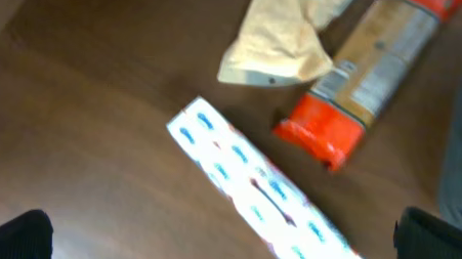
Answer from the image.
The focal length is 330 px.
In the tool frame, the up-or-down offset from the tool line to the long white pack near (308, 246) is 7 in down.
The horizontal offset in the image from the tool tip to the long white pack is 3 in to the right.
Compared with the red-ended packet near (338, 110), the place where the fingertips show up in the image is lower.
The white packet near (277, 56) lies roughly 14 in from the fingertips.
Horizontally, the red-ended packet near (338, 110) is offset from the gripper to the right.
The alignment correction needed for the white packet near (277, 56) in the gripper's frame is 2 in to the right and 2 in down.
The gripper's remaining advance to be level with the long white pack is 6 in.
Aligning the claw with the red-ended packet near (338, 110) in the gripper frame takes 5 in to the right and 4 in down.
